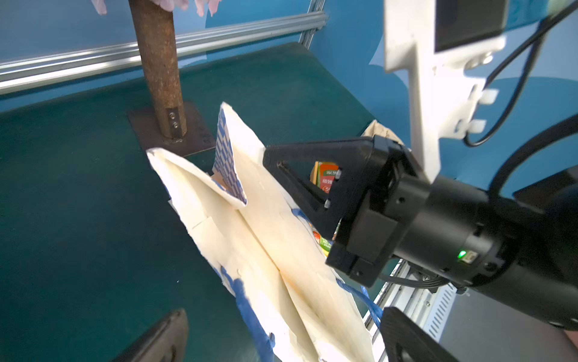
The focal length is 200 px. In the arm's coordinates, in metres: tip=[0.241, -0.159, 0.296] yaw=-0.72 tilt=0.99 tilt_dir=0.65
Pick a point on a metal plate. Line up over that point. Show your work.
Metal plate: pixel (197, 141)
Spot straight below the gripper: (236, 308)
Gap right in the picture ≈ -0.116 m
Gap up in the picture ≈ 0.300 m
Picture right, in the arm's axes = (cos(yaw), sin(yaw)) = (cos(-0.72), sin(-0.72)) = (0.752, -0.659)
Picture up, in the arm's axes = (-sin(yaw), cos(yaw)) = (0.659, 0.752)
Move = gap right × picture right + gap up × picture up = -0.116 × (0.752, -0.659) + 0.300 × (0.659, 0.752) = (0.110, 0.302) m
New position = tip + move = (0.241, -0.159) + (0.110, 0.302) = (0.351, 0.143) m
Length of the move = √(0.110² + 0.302²) = 0.321 m
Lined up already (within 0.02 m)? 0.321 ≥ 0.02, so no
